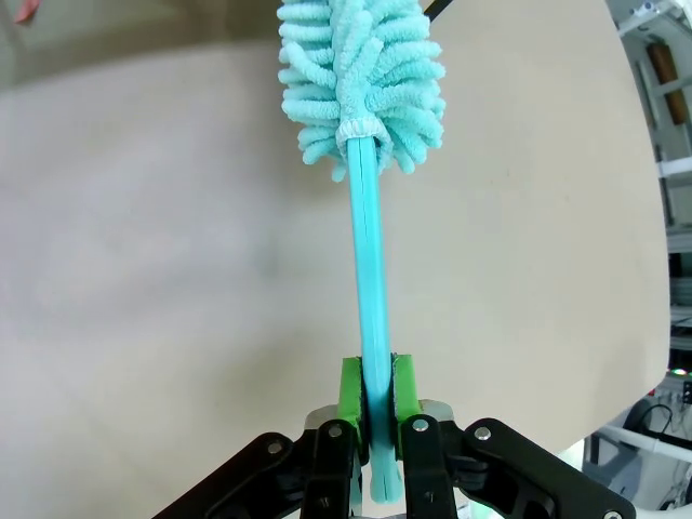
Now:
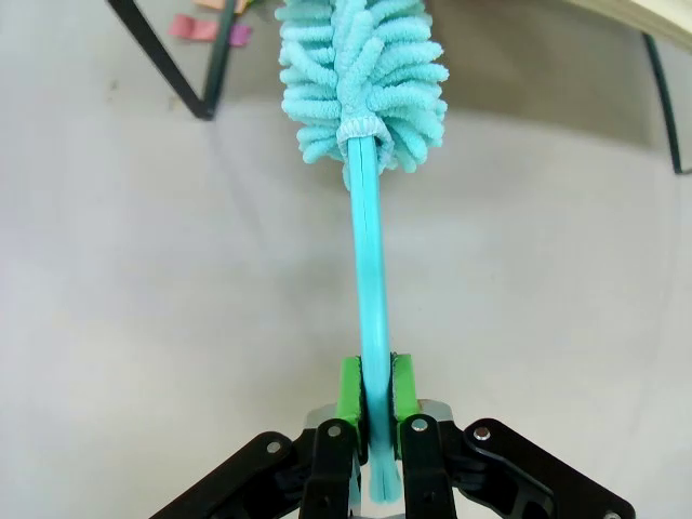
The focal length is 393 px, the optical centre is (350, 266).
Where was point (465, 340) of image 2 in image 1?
[115, 264]
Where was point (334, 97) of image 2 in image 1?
moved
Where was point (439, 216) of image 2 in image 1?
[80, 153]
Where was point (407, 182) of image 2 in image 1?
[54, 130]
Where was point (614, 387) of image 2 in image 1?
[323, 297]
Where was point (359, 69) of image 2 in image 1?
moved
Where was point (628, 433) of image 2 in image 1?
hidden
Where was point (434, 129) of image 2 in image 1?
moved
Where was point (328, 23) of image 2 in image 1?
moved
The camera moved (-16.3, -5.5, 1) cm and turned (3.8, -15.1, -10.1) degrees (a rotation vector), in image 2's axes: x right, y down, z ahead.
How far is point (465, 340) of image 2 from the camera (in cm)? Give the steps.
Match in image 1: (115, 264)
Lens distortion: too large to triangulate
Depth ≈ 24.6 cm
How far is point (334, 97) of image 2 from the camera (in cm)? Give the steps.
Match in image 1: it moved, so can't triangulate
Depth ≈ 12.5 cm
